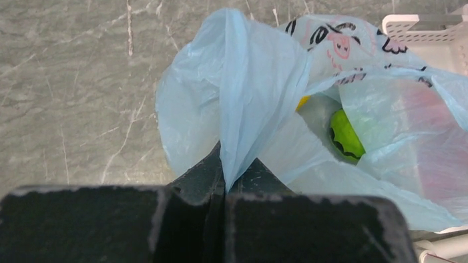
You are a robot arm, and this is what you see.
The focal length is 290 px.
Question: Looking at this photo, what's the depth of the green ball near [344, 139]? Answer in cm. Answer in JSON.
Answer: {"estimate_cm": 38.7}

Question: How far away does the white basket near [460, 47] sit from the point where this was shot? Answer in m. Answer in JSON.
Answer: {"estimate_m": 0.501}

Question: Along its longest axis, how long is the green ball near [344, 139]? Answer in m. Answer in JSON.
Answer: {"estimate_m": 0.070}

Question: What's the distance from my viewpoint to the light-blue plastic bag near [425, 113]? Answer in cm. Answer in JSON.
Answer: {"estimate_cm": 32.2}

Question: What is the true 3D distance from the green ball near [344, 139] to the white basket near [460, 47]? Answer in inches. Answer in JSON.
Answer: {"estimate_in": 12.1}

